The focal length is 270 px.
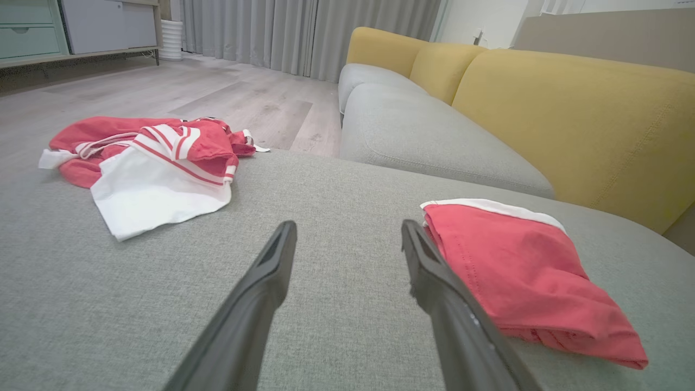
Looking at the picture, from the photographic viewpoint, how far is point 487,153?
2.371 feet

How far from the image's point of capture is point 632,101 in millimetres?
601

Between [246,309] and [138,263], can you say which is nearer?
[246,309]

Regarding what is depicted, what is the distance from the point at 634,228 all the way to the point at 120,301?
769mm

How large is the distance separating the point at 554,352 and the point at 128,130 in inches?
19.95

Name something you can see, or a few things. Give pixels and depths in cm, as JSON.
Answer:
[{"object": "folded garment", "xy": [521, 271], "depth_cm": 21.2}]

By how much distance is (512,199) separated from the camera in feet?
1.481

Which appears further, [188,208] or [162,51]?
[162,51]

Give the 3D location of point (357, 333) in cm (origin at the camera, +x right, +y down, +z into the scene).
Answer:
(0.7, 9.1, 19.0)

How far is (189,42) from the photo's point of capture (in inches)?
127.20

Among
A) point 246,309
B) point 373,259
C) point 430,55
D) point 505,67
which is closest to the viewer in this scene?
point 246,309

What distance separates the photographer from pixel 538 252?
0.243 metres

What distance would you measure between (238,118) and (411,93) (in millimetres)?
1036

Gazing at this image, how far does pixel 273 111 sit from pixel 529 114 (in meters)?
1.557

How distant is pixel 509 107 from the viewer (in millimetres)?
1044

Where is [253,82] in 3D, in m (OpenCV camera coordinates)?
(-0.910, -1.211, 2.524)

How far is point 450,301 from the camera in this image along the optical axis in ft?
0.232

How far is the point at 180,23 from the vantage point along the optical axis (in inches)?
100.24
